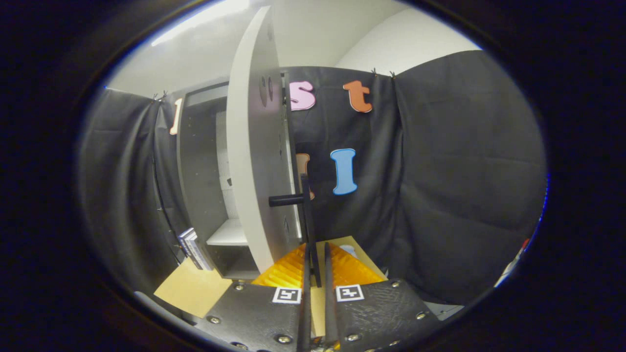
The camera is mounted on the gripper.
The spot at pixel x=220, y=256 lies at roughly 49.9 centimetres from the camera.
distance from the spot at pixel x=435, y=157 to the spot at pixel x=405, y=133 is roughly 29.7 centimetres
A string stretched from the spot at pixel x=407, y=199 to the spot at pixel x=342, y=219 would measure 47.0 centimetres.
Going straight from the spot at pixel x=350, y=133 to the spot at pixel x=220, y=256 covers 99.3 centimetres.
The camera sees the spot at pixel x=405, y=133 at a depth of 90.2 centimetres.
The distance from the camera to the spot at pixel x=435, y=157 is 71.0 centimetres.
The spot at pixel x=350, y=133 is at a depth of 90.6 centimetres.
